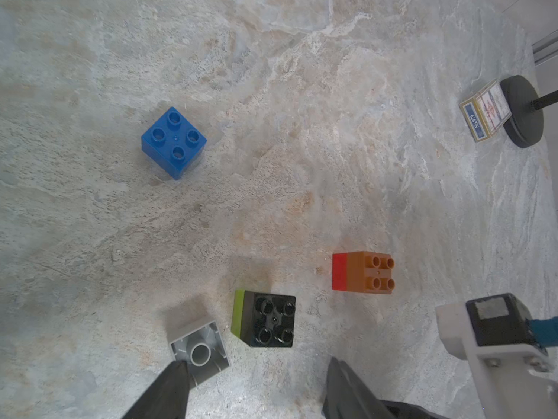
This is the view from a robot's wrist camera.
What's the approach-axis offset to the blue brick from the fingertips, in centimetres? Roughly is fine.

roughly 11 centimetres

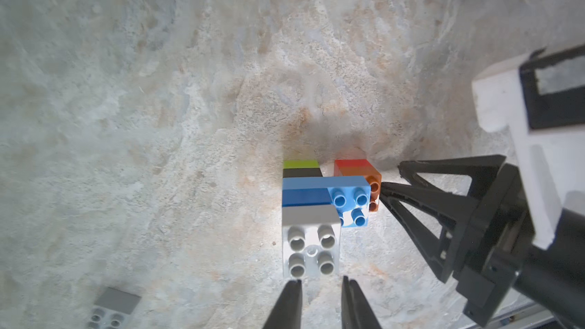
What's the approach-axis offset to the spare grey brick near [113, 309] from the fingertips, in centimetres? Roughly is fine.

roughly 7 centimetres

